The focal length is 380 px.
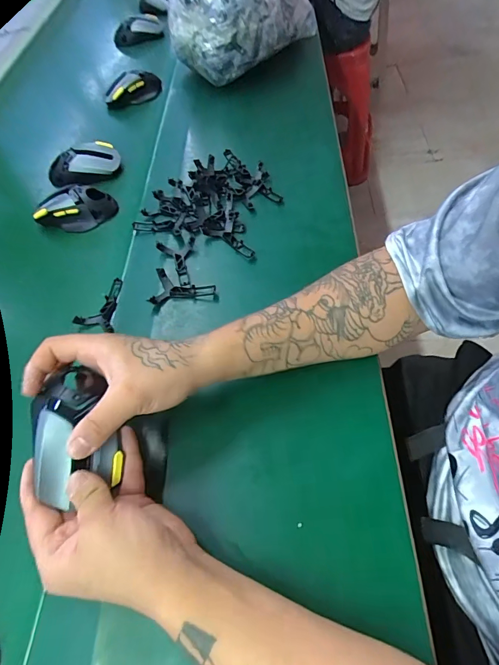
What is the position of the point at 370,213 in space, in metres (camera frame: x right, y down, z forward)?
(0.475, -0.467, 1.508)

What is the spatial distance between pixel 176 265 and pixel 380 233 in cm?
120.0

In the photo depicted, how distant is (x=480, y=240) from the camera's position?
0.951 ft

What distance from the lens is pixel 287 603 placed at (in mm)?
268

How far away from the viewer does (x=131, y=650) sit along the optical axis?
0.284 metres

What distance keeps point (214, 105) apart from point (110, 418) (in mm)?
635

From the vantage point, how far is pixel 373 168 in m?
1.603

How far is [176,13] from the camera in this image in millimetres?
634

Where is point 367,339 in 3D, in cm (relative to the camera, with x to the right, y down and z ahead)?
(11.3, 0.7, 36.8)

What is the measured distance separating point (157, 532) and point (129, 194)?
1.716ft

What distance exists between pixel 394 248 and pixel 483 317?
0.333ft

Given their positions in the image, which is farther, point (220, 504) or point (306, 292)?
point (306, 292)

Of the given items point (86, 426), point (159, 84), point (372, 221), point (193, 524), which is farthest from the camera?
point (372, 221)

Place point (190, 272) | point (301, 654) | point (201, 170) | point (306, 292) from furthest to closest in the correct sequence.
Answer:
point (201, 170) → point (190, 272) → point (306, 292) → point (301, 654)

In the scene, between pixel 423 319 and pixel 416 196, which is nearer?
pixel 423 319

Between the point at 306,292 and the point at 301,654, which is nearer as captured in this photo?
the point at 301,654

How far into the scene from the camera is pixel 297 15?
0.709 metres

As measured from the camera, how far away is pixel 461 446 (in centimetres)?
34.4

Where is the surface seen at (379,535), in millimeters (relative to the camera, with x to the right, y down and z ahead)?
(110, 173, 326)

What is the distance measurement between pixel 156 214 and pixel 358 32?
107.6 cm

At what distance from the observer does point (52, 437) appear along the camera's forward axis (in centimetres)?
29.3

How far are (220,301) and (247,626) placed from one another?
1.045ft

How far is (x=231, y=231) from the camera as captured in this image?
0.506 meters
